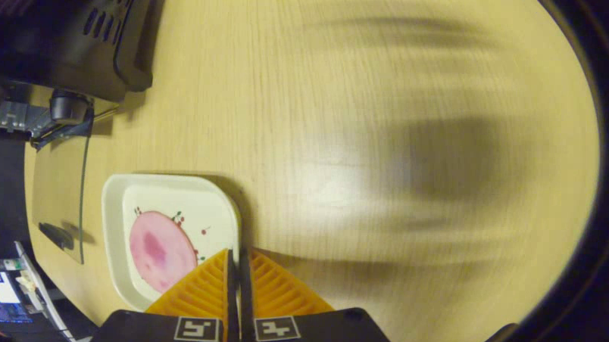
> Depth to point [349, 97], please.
0.141 meters
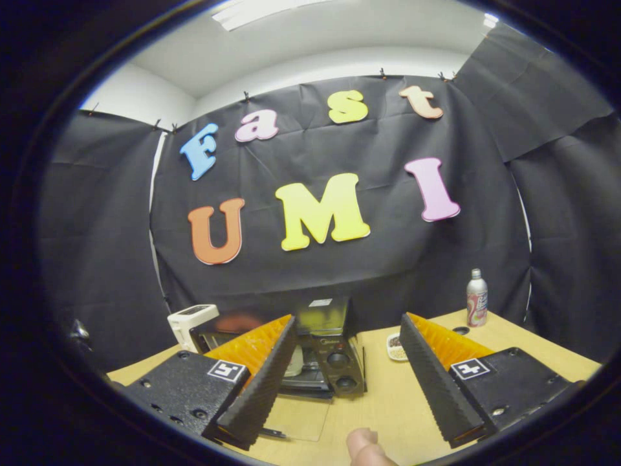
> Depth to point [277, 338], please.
0.112 meters
